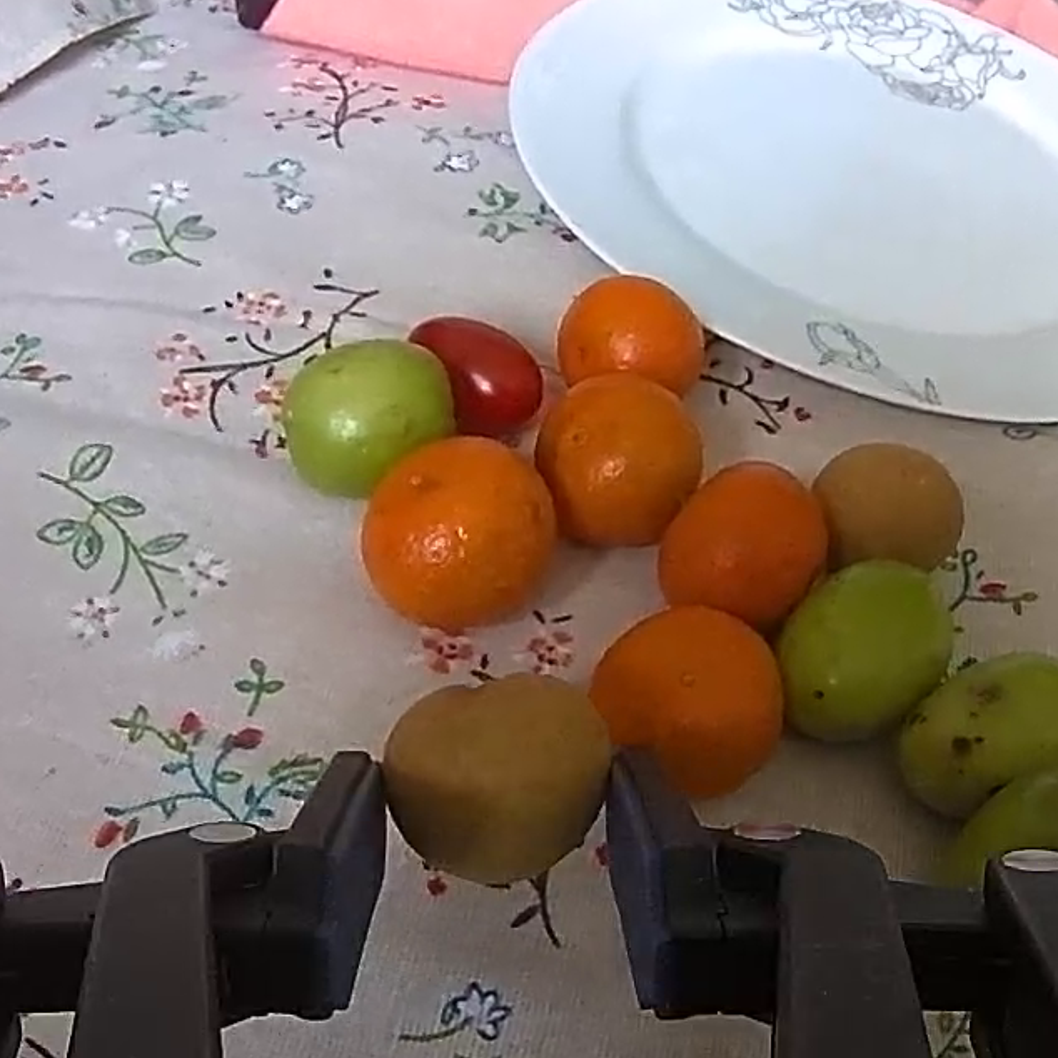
Operator: Do you know how wide the orange at column 463, row 534 is (inches)?
Robot: approx. 1.3 inches
Operator: What is the distance between the brown fruit at column 888, row 496 and the small red tomato at column 489, row 369, measured point to point (inches)?
Robot: approx. 3.2 inches
Operator: Which one is deeper in the image, the orange at column 463, row 534 or the small red tomato?
Robot: the small red tomato
Operator: camera to the brown fruit at column 888, row 496 distance pls
(Unit: inches)
Robot: approx. 8.8 inches
